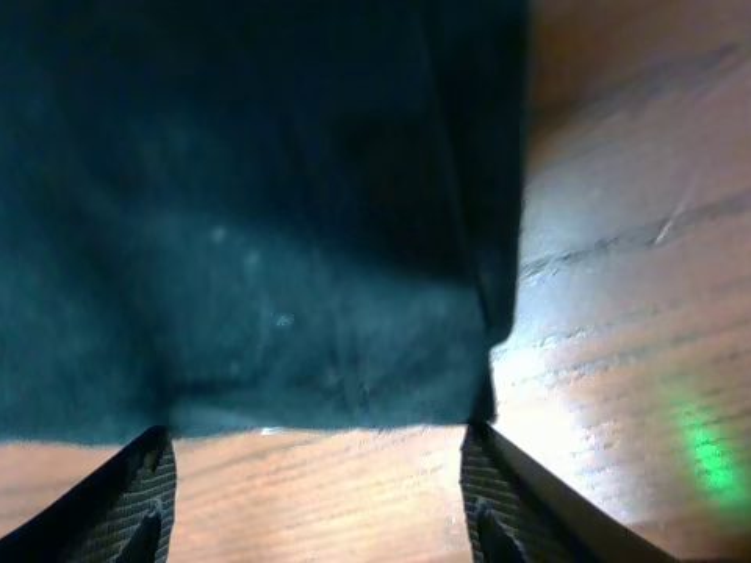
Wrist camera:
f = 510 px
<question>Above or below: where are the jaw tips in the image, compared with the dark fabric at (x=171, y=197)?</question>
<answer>Below</answer>
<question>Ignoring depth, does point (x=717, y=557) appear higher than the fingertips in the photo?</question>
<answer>No</answer>
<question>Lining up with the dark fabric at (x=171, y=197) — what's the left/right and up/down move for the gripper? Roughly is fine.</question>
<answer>Left 2 centimetres, then up 5 centimetres</answer>
